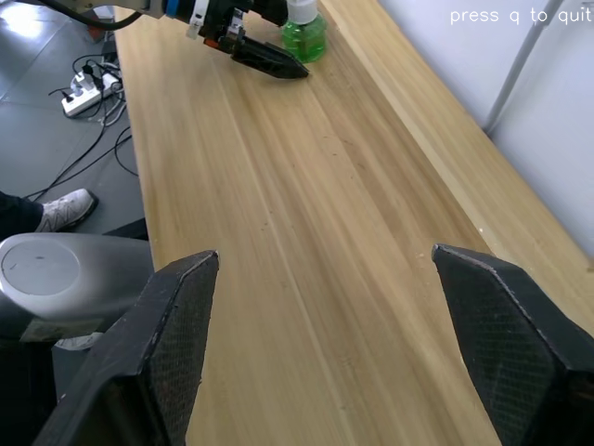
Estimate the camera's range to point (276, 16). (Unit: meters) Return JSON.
{"estimate_m": 0.340}

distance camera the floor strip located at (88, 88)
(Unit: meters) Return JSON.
{"estimate_m": 1.275}

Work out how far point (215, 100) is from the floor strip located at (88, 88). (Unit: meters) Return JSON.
{"estimate_m": 1.188}

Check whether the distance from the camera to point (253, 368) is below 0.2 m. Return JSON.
{"estimate": false}

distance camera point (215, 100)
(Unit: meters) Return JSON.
{"estimate_m": 0.362}

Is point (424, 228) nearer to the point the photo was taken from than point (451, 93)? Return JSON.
{"estimate": true}

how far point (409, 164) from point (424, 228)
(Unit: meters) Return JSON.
{"estimate_m": 0.057}

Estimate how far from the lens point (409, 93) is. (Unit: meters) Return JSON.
{"estimate_m": 0.330}

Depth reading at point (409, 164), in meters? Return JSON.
{"estimate_m": 0.297}

